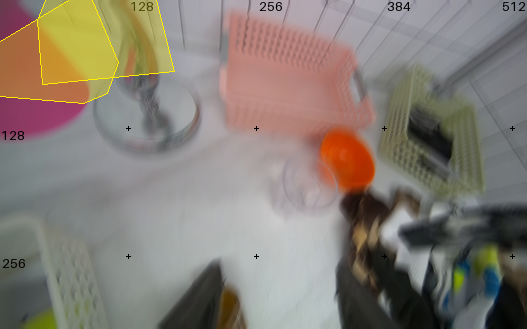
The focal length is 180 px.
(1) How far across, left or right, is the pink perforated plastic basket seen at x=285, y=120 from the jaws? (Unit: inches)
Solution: 0.9 to the right
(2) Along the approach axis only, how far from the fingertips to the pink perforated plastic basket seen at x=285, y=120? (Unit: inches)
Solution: 10.4
